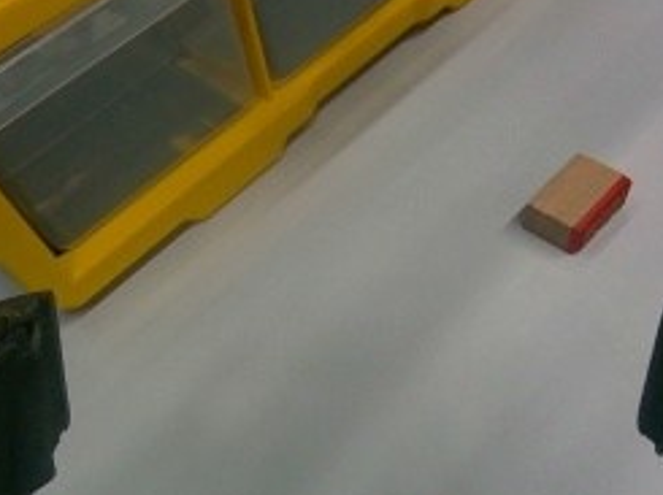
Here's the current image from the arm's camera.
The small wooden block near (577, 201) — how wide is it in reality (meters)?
0.026 m

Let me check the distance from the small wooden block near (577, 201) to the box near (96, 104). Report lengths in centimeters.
18.4 cm

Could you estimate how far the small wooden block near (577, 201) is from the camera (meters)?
0.226 m

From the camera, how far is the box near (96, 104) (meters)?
0.211 m

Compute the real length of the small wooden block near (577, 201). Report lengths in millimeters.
38 mm

